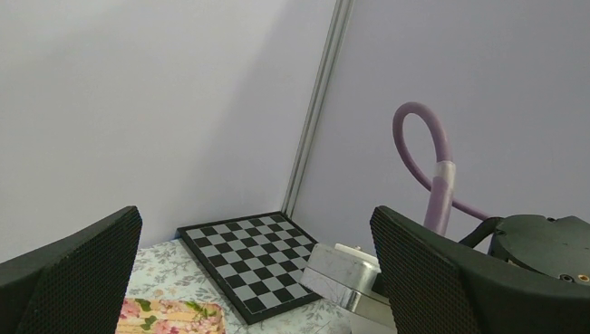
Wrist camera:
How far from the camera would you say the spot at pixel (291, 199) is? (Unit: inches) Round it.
Around 46 inches.
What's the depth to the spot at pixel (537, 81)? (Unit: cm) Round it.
Approximately 75 centimetres.
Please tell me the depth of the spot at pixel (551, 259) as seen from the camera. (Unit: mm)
Roughly 197 millimetres.
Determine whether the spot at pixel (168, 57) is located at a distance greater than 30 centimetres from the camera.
yes
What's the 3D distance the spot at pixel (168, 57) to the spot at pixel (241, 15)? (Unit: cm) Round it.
That's roughly 18 centimetres.
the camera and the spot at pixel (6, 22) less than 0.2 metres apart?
no
